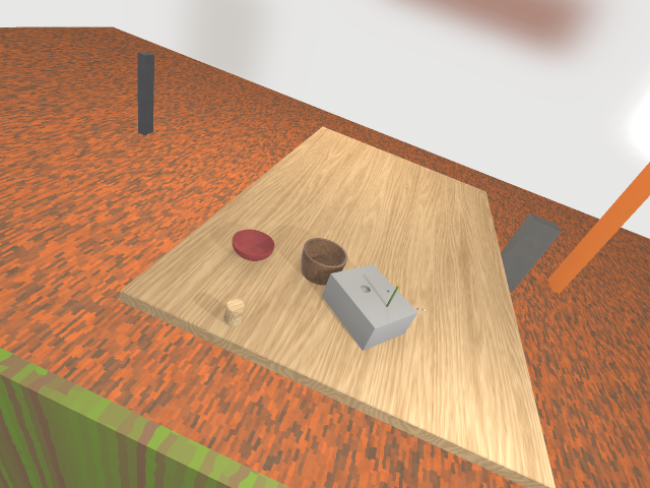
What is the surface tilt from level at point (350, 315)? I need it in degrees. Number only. 90
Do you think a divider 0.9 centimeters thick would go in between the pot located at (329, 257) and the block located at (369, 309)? Yes.
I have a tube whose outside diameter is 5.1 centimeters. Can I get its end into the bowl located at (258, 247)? Yes.
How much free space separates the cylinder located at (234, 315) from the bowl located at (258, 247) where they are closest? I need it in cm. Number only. 13.7
